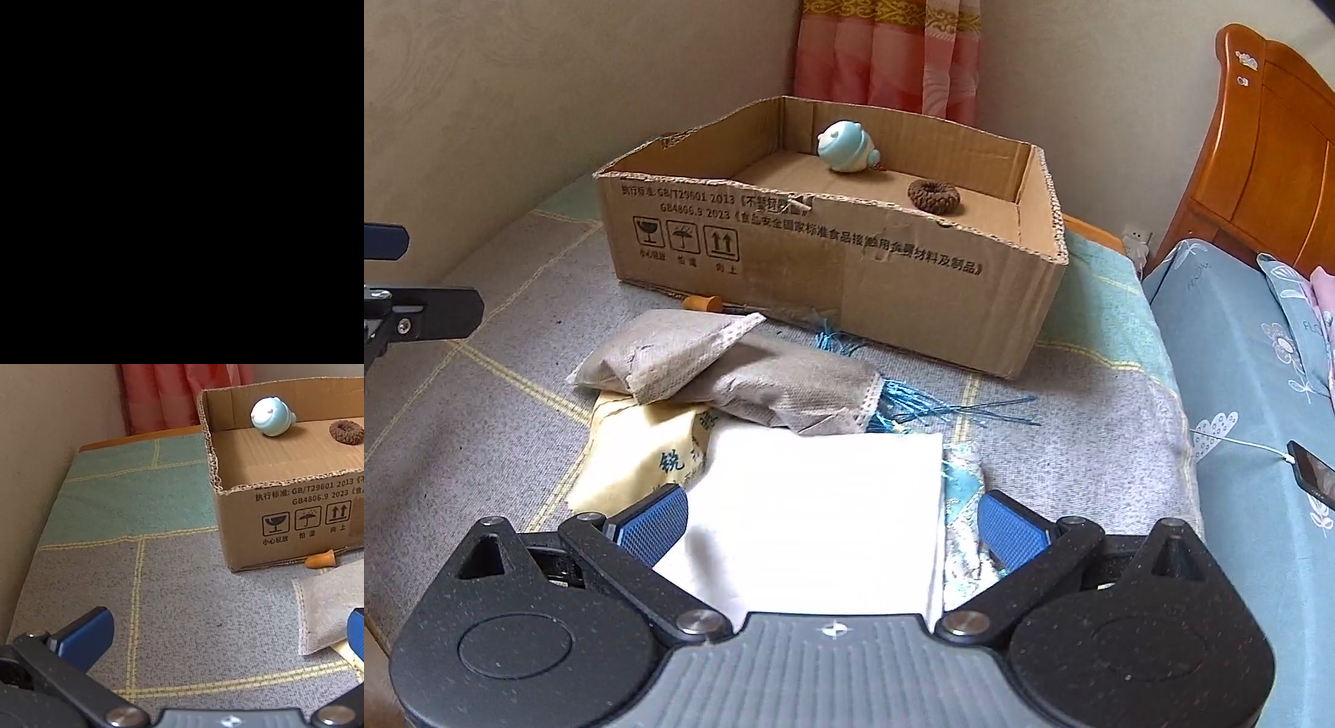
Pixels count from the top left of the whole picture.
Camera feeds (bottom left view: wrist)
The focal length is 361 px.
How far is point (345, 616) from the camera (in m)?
0.209
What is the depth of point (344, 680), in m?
0.203
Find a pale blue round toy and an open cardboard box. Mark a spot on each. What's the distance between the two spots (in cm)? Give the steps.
Pale blue round toy: pixel (272, 417), depth ≈ 40.5 cm
Open cardboard box: pixel (355, 511), depth ≈ 26.1 cm
Offset in the image plane ≈ 12.3 cm
Depth offset = 40.5 - 26.1 = 14.4 cm
Total distance = √(offset in the image plane² + depth offset²) = √(12.3² + 14.4²) = 18.9 cm
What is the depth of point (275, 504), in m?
0.245
